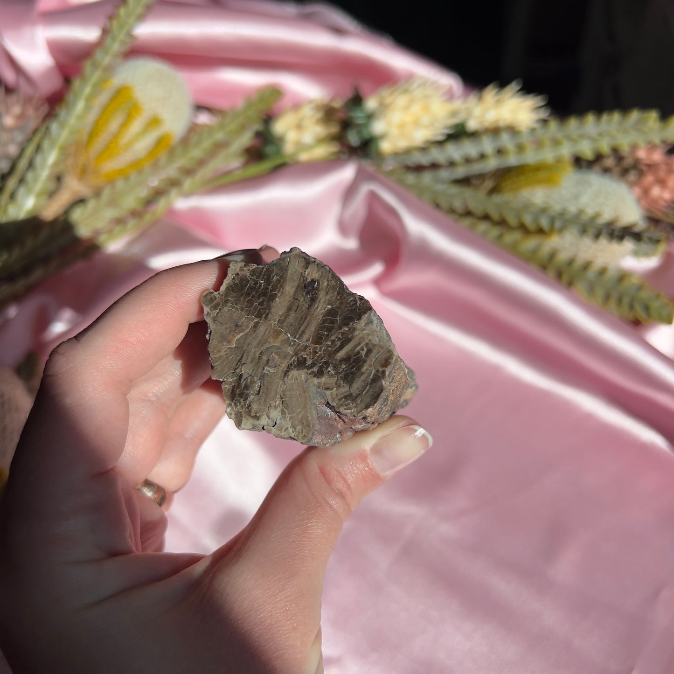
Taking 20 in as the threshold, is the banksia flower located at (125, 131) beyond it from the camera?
no
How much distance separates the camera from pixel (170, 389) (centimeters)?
approx. 38.8 cm
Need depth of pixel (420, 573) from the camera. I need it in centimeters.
approx. 40.6 cm
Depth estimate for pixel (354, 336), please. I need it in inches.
approx. 12.1 in
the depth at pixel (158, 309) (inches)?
approx. 13.1 in
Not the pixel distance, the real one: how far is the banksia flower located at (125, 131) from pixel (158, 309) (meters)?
approx. 0.137 m
